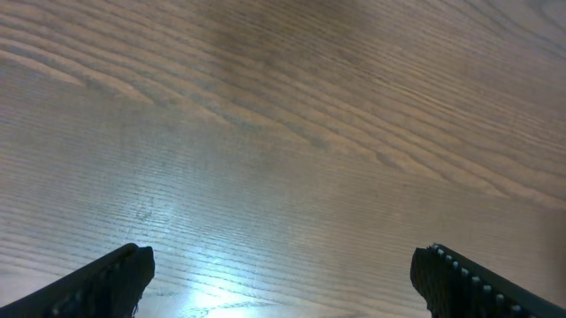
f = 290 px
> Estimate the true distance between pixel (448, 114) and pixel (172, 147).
Just about 32 cm.
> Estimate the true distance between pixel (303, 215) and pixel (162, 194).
Just about 15 cm.
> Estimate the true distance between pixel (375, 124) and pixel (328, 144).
Just about 6 cm.
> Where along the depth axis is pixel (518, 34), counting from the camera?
Its depth is about 36 cm.
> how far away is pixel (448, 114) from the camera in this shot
Close to 35 cm.
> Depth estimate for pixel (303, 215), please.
That's 32 cm.
